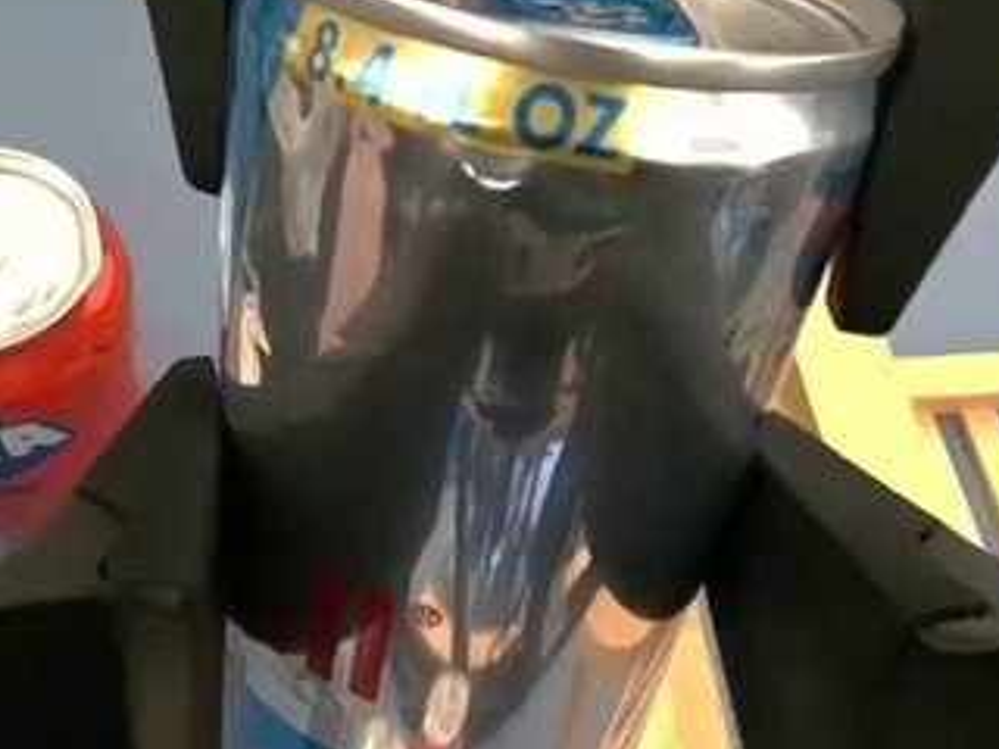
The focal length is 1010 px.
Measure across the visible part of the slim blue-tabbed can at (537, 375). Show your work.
Physical size ≈ 4.6 cm
Edges: (223, 339), (760, 402)
Size in the image = √((760 - 223)² + (402 - 339)²) = 541 px
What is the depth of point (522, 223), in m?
0.070
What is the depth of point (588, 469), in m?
0.080
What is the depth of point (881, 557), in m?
0.072
